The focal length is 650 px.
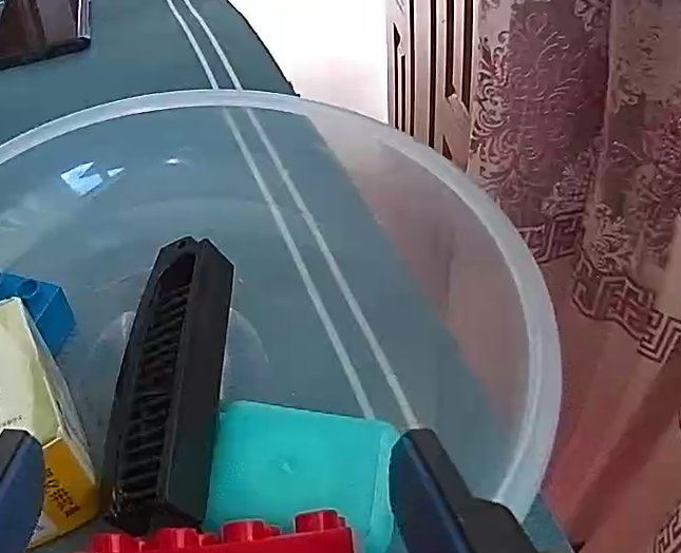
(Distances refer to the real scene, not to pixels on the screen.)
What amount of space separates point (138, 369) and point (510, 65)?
0.354 metres

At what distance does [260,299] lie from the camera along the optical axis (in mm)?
230

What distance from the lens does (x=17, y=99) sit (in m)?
0.341

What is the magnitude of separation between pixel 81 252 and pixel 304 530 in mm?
156

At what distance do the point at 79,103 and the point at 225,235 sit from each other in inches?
5.89

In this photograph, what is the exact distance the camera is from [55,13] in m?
0.420

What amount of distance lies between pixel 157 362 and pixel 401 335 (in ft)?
0.277

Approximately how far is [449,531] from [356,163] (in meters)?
0.173

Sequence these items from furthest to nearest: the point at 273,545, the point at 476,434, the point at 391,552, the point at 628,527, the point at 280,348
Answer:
the point at 628,527 → the point at 280,348 → the point at 476,434 → the point at 391,552 → the point at 273,545

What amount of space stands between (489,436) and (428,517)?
8.0cm

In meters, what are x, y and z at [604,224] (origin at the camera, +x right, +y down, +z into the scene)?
(0.200, -0.038, 0.460)

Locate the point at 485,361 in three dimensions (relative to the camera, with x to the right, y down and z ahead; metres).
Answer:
(0.045, 0.026, 0.198)

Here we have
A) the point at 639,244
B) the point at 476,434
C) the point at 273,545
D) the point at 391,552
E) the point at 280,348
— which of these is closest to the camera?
the point at 273,545

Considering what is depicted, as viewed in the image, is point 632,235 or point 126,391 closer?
point 126,391

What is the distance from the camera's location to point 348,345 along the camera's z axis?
21.7cm

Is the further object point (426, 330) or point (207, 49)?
point (207, 49)

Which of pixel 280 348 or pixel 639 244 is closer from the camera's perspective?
pixel 280 348

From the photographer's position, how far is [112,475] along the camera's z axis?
0.147 metres

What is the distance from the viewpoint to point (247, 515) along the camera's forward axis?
0.496 ft

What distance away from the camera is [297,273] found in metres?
0.240

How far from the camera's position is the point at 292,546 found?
0.412 feet

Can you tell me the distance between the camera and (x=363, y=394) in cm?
20.3

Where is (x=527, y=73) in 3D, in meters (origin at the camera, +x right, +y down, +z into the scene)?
(0.135, -0.139, 0.428)
